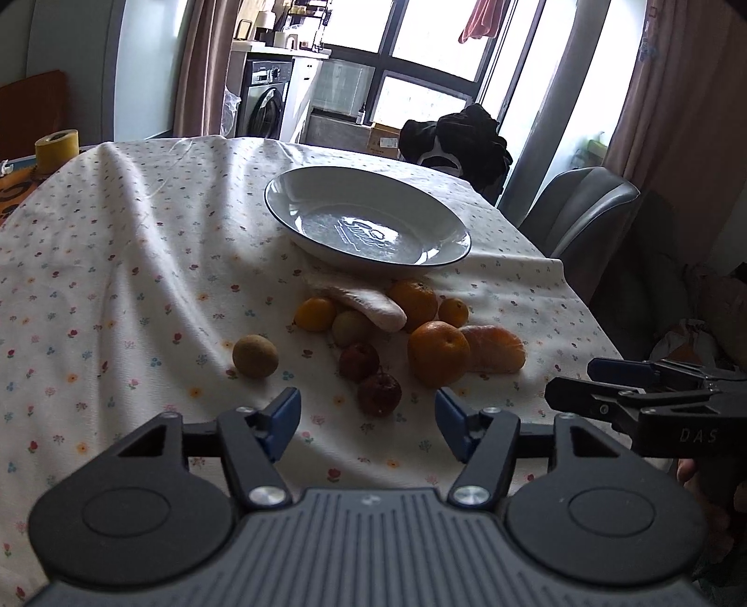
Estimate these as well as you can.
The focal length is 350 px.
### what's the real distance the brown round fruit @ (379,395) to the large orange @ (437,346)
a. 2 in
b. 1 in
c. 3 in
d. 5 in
a.

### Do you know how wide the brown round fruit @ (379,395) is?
1 in

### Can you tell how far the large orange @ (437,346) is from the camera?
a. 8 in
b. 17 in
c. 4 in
a.

